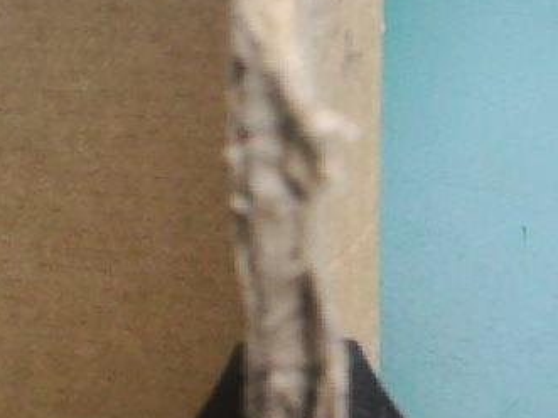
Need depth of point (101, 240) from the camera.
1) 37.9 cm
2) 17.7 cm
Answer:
2
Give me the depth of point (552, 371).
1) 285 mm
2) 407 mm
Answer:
2
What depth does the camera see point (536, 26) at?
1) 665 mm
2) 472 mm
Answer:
2
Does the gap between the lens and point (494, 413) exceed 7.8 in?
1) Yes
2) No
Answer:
1
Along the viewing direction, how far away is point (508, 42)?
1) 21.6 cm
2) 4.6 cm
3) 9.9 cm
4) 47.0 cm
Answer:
4
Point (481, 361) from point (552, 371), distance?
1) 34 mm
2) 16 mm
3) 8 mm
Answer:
1
